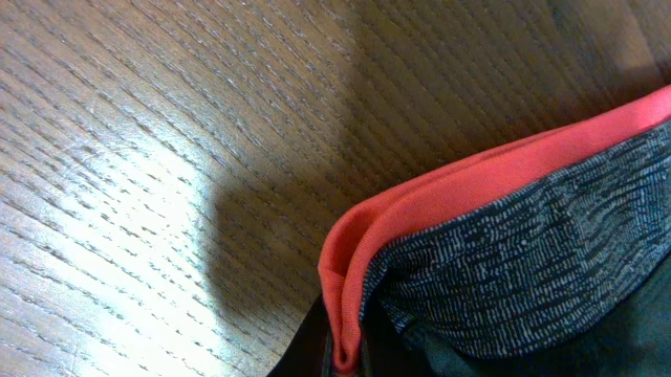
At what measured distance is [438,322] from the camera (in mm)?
95

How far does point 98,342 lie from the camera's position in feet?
0.294

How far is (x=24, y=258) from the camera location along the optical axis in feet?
0.267

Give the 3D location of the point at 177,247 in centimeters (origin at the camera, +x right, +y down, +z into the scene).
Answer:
(-4.1, 1.5, 8.7)

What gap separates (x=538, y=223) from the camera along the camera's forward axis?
0.093 meters

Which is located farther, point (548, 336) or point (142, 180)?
point (548, 336)

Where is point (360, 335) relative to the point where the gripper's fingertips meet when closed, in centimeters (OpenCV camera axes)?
(0.6, -0.2, -2.1)

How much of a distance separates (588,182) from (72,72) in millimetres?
132

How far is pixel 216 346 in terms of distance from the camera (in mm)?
95

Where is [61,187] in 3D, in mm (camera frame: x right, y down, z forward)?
(-65, 0, 79)

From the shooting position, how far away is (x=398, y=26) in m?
0.083

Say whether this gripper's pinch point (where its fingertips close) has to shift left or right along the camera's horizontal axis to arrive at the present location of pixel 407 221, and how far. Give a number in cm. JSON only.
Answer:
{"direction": "right", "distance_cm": 1.8}

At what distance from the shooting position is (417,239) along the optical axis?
0.284 ft

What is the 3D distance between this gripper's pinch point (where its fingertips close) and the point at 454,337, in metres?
0.035

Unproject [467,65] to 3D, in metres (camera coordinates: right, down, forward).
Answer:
(0.033, -0.032, 0.088)

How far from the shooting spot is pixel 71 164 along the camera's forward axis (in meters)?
0.078

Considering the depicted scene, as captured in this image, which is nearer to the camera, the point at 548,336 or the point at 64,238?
the point at 64,238

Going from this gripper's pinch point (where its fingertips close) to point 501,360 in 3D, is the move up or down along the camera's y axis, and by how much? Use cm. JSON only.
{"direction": "down", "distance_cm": 1.8}

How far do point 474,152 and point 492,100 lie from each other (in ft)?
0.048

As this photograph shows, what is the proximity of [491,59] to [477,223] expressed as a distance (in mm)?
43

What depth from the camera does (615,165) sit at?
9.4cm

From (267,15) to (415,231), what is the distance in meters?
0.063

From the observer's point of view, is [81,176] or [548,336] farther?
[548,336]

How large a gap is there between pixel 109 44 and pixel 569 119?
0.119 metres

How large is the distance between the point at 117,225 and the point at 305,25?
0.067m
